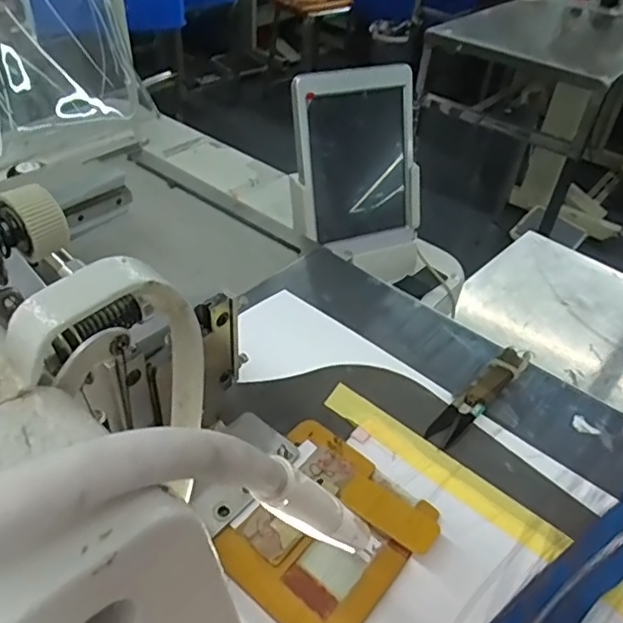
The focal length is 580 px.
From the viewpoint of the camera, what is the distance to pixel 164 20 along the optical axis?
4.590 feet

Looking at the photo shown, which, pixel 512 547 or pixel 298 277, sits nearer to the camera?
pixel 512 547

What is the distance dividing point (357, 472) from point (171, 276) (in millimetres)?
262

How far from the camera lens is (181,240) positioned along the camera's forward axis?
1.894ft

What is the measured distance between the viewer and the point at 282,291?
0.521 metres

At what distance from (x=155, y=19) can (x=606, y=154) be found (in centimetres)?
201.7

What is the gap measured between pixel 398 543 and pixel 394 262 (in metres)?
0.445

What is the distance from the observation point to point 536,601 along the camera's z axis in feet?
1.080

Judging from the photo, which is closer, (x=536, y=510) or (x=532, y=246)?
(x=536, y=510)

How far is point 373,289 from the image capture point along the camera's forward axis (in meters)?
0.531

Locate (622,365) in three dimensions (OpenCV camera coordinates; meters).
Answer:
(0.465, 0.081, 0.863)

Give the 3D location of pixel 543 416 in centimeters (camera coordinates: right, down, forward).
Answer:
(17.4, 7.9, 43.2)

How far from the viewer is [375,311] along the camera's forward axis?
505 millimetres

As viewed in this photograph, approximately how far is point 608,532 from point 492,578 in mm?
86

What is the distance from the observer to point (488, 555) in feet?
1.137

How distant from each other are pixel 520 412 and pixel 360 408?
0.124m

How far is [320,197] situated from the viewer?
0.672 meters

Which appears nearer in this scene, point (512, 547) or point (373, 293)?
point (512, 547)

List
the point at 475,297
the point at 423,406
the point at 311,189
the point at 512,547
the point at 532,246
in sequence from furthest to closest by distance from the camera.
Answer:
the point at 532,246 > the point at 475,297 > the point at 311,189 > the point at 423,406 > the point at 512,547

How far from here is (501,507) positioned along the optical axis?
0.372 meters

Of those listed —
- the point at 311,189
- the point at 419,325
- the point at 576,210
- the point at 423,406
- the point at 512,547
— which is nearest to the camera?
the point at 512,547

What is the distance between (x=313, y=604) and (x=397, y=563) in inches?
2.12

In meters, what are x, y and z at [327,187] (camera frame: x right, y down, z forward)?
(0.018, -0.144, 0.668)
